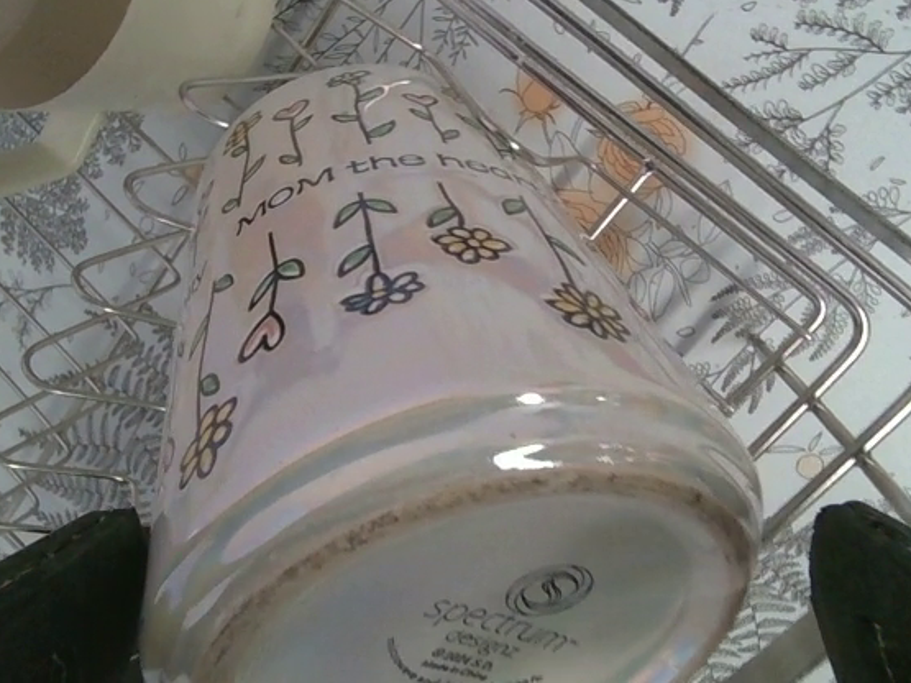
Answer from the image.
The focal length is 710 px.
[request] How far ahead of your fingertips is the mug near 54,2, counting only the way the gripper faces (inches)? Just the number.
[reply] 3.8
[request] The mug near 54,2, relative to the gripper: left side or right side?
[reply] left
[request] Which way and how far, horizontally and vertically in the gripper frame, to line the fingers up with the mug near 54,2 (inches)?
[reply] 3.7 left; 2.5 up
